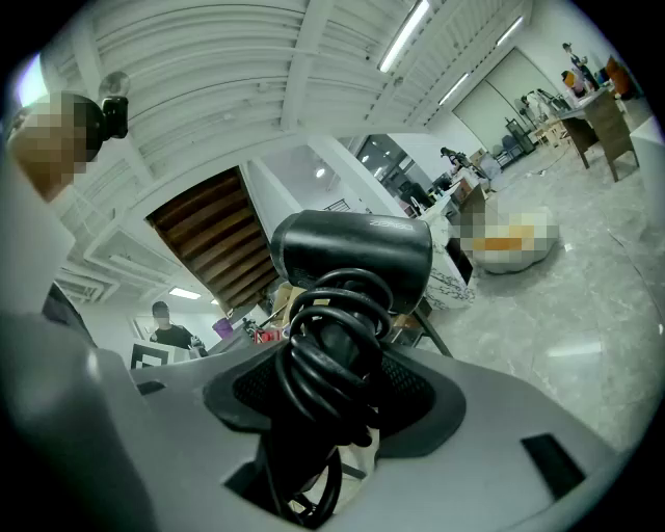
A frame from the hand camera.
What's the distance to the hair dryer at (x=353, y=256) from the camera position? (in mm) From the lens, the hair dryer at (x=353, y=256) is about 106 millimetres away.
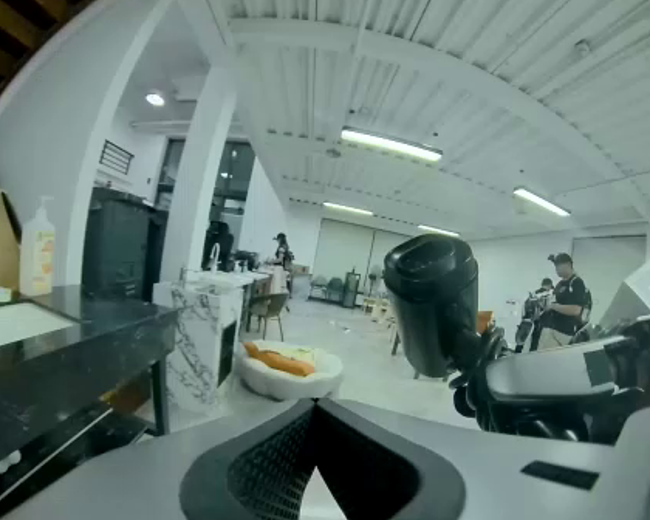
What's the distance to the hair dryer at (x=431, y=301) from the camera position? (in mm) From the lens, the hair dryer at (x=431, y=301) is about 155 millimetres away.
